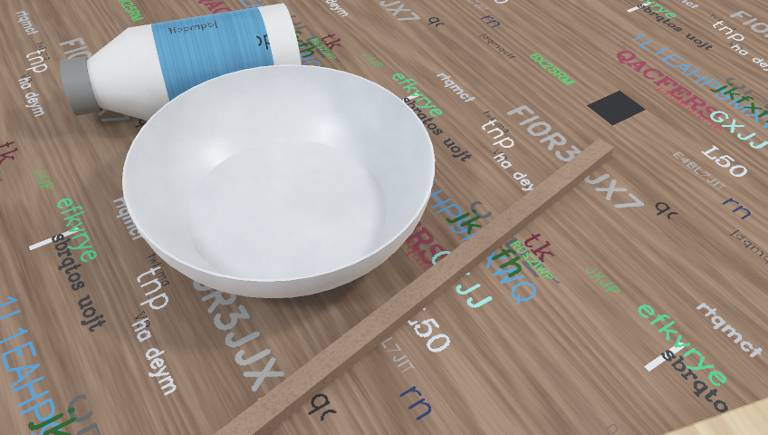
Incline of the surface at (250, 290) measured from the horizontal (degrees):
77 degrees
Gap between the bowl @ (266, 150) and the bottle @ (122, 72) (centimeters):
0.7 cm
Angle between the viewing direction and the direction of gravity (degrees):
41 degrees
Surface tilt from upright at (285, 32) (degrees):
56 degrees
